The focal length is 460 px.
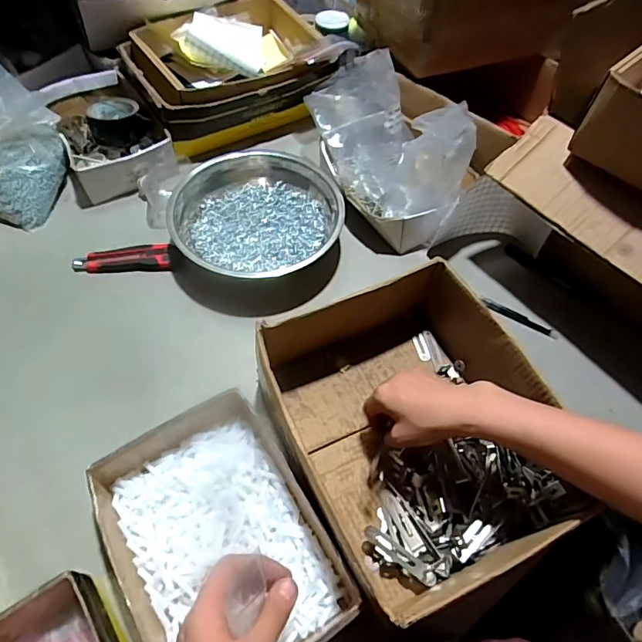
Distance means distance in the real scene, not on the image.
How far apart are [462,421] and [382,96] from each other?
20.21 inches

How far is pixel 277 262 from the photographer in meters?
0.669

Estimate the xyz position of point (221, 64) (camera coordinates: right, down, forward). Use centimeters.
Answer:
(-16.3, -42.3, 76.5)

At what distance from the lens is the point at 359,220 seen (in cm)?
71.2

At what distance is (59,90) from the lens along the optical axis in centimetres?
80.1

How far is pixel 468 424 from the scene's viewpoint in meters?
0.416

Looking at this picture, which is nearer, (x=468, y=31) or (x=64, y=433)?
(x=64, y=433)

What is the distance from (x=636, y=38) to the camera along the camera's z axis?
58.4 cm

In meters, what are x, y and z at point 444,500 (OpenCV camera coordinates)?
(0.130, 0.189, 0.490)

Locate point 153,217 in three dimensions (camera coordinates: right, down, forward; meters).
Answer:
(-0.265, -0.163, 0.736)

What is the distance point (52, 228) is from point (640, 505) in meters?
0.807

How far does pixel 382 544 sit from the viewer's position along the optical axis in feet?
1.580

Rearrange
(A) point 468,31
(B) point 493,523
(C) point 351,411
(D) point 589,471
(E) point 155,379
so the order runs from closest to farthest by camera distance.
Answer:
1. (D) point 589,471
2. (B) point 493,523
3. (C) point 351,411
4. (E) point 155,379
5. (A) point 468,31

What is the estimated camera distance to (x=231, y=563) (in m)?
0.364

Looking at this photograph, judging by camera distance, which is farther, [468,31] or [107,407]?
[468,31]

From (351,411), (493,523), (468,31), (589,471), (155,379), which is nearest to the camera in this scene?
(589,471)

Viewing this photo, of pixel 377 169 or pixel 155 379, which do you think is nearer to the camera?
pixel 155 379

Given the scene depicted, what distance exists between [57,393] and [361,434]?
1.325 feet

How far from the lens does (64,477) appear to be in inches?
21.02

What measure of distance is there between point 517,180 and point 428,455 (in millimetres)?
368

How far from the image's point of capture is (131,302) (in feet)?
2.210

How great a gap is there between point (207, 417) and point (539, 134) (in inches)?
21.28

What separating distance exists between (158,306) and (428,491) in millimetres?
437
